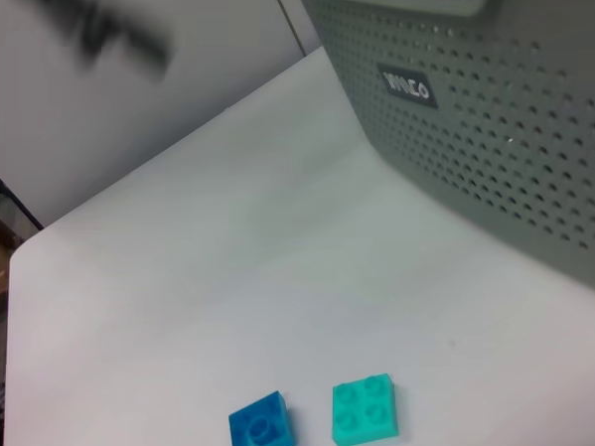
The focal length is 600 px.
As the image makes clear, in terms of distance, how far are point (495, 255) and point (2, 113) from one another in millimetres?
575

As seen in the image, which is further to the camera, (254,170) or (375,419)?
(254,170)

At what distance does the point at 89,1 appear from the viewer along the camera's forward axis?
664 mm

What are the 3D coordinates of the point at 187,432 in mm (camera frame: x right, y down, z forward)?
(-65, 124, 358)

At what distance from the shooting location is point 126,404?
1.328ft

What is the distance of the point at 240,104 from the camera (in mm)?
732

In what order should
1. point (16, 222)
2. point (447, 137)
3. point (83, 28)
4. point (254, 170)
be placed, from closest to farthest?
point (447, 137) < point (254, 170) < point (83, 28) < point (16, 222)

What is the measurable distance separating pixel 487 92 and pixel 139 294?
0.341 meters

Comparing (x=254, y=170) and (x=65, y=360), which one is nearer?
(x=65, y=360)

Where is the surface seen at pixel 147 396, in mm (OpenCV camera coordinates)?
(-99, 115, 400)

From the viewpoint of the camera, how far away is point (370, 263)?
39.8cm

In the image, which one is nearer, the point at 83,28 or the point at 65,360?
the point at 65,360

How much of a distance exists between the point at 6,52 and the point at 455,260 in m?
0.546

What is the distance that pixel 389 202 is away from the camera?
0.439 m

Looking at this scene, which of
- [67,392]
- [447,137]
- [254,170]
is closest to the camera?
[447,137]

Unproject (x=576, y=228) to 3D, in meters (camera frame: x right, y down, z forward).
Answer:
(0.127, 0.003, 0.277)

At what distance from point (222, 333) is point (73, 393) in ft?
0.407

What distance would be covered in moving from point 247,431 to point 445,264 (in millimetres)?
151

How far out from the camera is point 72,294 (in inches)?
22.04

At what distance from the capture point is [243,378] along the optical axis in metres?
0.371

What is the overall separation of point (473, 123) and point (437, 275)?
0.104 m

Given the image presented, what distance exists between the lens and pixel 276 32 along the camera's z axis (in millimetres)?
748

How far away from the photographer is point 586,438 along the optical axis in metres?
0.252
